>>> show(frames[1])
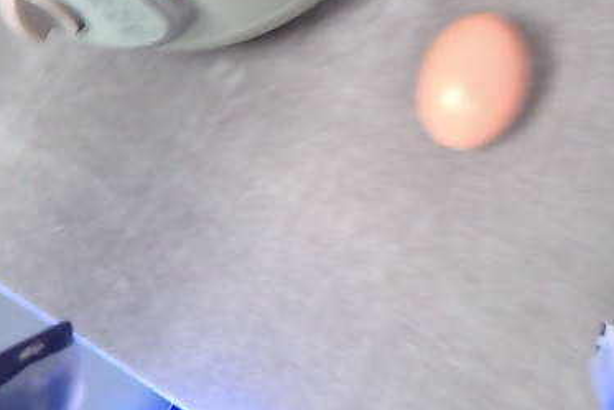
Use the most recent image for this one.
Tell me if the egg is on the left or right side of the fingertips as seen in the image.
right
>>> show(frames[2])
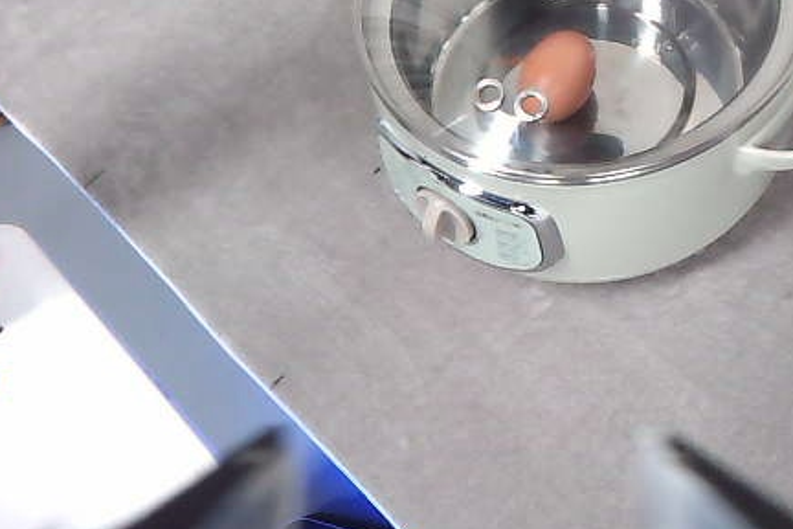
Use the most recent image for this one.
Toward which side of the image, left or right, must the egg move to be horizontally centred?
left
